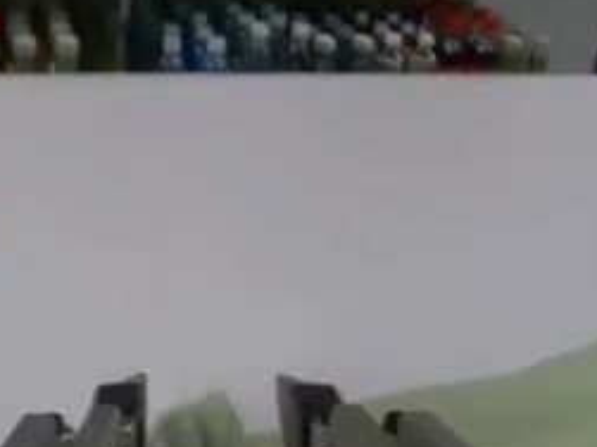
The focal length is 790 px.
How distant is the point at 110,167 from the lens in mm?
453

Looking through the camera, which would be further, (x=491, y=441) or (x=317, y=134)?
(x=317, y=134)

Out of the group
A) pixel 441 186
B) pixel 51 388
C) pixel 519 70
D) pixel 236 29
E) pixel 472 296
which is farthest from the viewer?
pixel 519 70

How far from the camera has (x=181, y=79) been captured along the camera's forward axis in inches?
23.17

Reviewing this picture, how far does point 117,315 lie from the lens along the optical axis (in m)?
0.341

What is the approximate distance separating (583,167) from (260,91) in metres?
0.235

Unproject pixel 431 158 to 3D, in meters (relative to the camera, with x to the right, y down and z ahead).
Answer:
(0.088, -0.045, 0.555)

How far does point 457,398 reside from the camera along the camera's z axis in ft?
1.093

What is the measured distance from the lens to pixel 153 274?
0.373 meters

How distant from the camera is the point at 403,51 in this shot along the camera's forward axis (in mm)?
1584

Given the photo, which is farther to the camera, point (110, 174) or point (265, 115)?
point (265, 115)

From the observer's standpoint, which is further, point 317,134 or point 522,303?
point 317,134

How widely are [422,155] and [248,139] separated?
122 mm

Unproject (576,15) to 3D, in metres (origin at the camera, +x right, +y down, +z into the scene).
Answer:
(0.560, -0.427, 1.709)

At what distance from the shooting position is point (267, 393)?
0.322 m

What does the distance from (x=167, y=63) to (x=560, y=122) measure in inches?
32.54

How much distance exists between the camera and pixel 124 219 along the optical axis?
409mm

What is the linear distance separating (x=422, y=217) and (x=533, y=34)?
1.495m

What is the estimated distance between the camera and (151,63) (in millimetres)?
1240

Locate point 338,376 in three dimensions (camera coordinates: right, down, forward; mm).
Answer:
(16, 65, 340)

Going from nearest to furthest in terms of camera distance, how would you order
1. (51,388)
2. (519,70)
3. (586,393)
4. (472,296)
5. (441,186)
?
(51,388)
(586,393)
(472,296)
(441,186)
(519,70)

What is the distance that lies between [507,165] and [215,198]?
0.225 metres

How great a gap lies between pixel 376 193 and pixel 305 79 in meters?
0.175
